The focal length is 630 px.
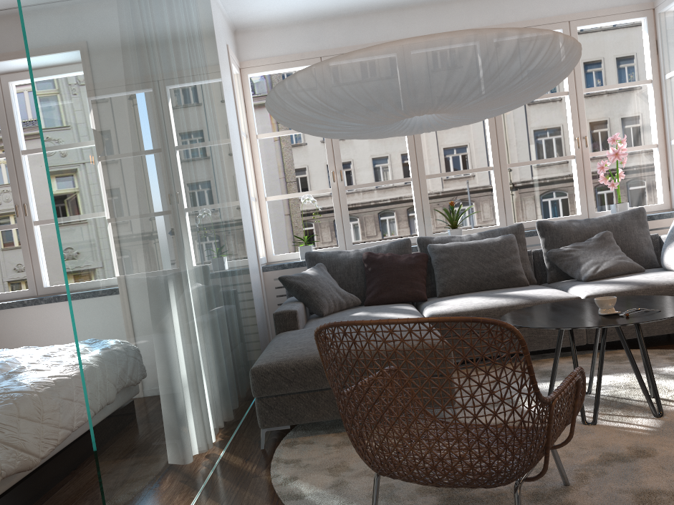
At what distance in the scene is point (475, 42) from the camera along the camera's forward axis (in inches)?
93.5

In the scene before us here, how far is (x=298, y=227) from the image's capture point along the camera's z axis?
6231 cm

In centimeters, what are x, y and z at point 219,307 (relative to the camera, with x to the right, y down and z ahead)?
(-63, 30, 338)

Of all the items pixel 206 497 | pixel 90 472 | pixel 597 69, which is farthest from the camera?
pixel 597 69

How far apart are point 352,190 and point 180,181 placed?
5895 centimetres

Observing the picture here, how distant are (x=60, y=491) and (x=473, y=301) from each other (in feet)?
8.59

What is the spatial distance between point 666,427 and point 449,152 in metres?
57.2

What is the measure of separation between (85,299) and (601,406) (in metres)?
2.34

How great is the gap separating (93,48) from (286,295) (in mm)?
3018

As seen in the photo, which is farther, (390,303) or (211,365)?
(390,303)

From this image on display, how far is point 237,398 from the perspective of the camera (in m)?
3.50

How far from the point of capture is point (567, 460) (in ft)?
7.68

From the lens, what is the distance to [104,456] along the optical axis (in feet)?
5.58

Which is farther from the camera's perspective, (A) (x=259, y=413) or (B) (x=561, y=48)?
(A) (x=259, y=413)

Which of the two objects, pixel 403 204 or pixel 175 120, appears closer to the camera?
pixel 175 120

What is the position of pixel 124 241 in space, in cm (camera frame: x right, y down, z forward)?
(-71, -4, 211)

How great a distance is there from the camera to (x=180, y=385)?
2.48 m

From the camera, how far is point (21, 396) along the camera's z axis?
2496 millimetres

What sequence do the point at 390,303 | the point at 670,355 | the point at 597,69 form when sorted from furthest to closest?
1. the point at 597,69
2. the point at 390,303
3. the point at 670,355

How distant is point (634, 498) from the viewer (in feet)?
6.51

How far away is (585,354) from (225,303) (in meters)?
2.30

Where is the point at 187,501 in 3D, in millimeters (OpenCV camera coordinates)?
(-570, 946, 2354)

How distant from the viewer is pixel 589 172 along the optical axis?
212 inches
